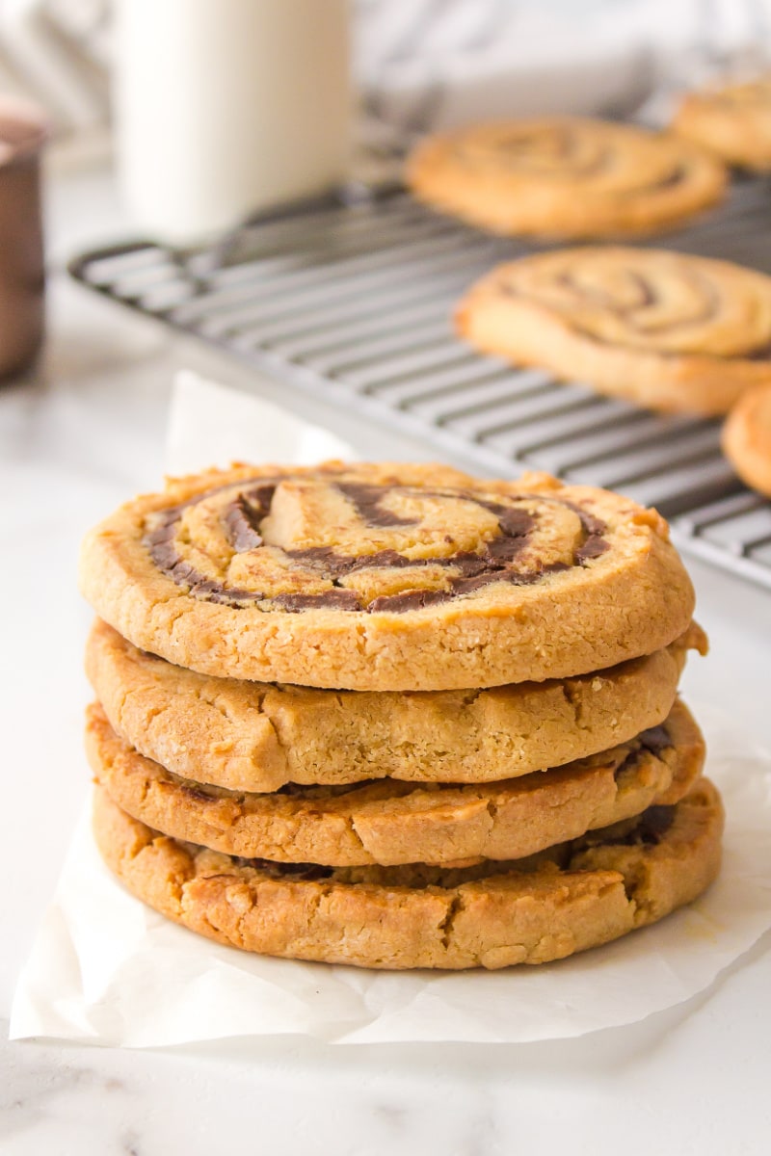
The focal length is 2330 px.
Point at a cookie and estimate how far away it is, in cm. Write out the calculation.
Position in the image: (427, 895)
Opposite edges: (135, 895), (713, 877)
Apparent span = √((713 − 135)² + (895 − 877)²) = 578 px
True span ≈ 8.2 cm
Depth = focal length × true span / apparent span = 2330 × 8.2 / 578 = 33.1 cm
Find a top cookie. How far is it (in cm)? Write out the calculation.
Position in the image: (386, 578)
Opposite edges: (81, 568), (691, 591)
Apparent span = √((691 − 81)² + (591 − 568)²) = 610 px
True span ≈ 8.8 cm
Depth = focal length × true span / apparent span = 2330 × 8.8 / 610 = 33.6 cm
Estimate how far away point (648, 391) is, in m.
0.52
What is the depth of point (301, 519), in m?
0.35
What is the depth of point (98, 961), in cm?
32.9
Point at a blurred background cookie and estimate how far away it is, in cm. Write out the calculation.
Position in the image: (564, 177)
Opposite edges: (407, 172), (724, 181)
Apparent span = √((724 − 407)² + (181 − 172)²) = 317 px
True span ≈ 8.9 cm
Depth = focal length × true span / apparent span = 2330 × 8.9 / 317 = 65.4 cm
